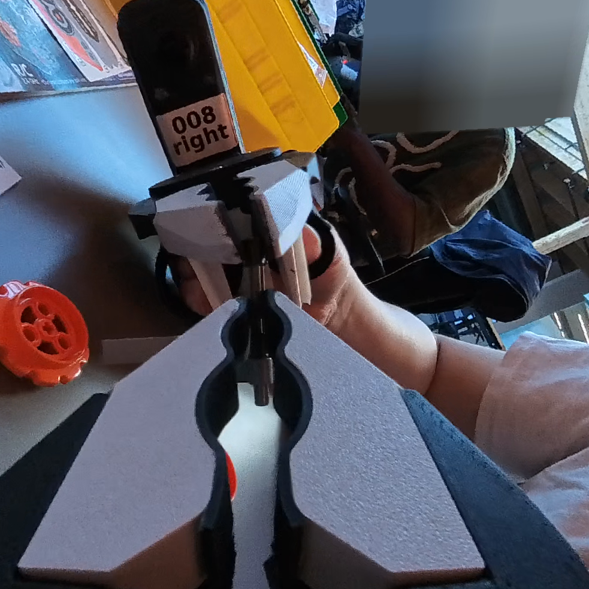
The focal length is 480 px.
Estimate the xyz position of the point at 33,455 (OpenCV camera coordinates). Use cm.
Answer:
(-4.4, 2.7, 7.6)

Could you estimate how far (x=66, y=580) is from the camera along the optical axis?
0.192 feet

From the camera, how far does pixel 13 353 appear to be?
0.149m

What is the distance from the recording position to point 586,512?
0.305m

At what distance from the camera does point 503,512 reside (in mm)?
71

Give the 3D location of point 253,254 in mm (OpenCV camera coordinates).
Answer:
(-13, -11, 146)

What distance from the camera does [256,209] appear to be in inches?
6.16

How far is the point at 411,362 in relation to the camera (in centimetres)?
42.8

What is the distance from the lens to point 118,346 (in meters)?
0.209

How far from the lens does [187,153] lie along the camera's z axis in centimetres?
27.9

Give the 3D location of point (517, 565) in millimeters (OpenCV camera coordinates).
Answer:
(30, 37, 64)

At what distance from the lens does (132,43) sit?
242 mm
